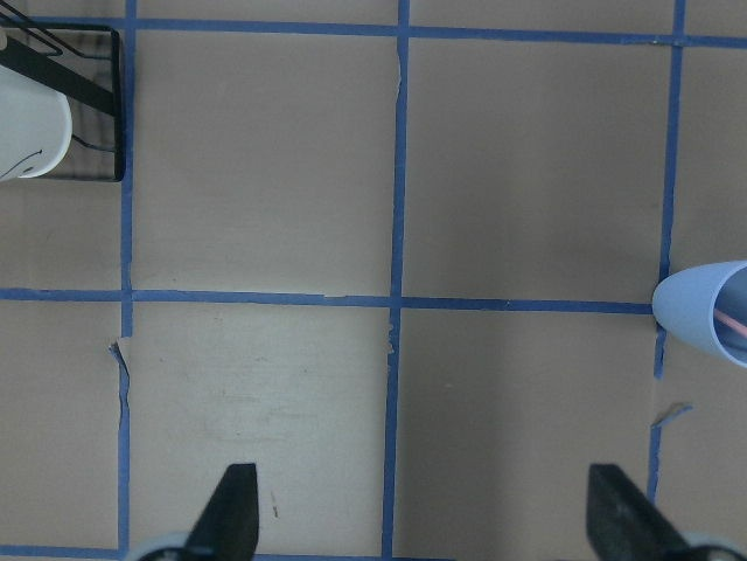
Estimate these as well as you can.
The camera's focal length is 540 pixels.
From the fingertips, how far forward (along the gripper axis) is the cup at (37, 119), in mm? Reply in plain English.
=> Roughly 222 millimeters ahead of the tips.
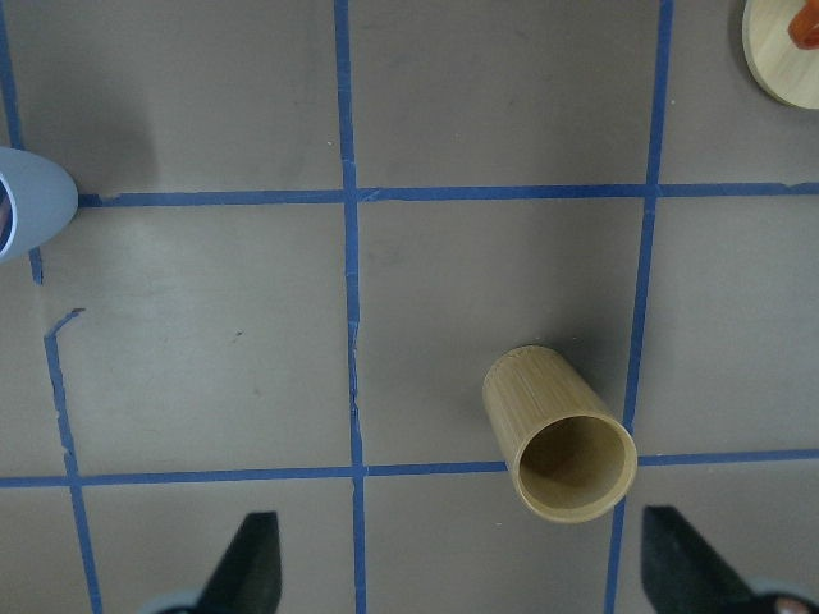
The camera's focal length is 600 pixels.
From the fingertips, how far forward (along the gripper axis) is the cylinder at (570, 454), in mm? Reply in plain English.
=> Roughly 283 millimeters ahead of the tips.
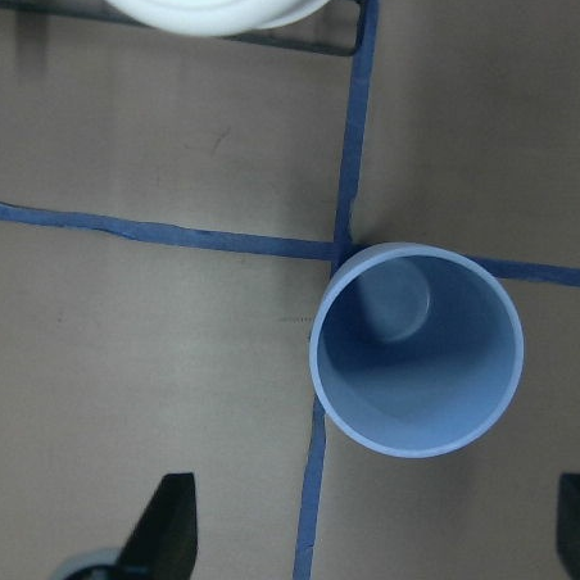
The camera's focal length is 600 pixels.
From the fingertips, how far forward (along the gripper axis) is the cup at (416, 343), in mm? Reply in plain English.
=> Roughly 151 millimeters ahead of the tips.
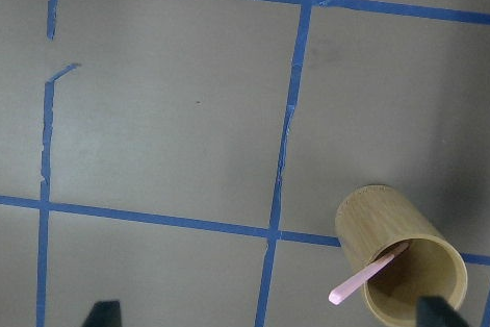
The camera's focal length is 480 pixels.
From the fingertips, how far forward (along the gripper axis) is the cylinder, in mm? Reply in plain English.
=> Roughly 250 millimeters ahead of the tips.
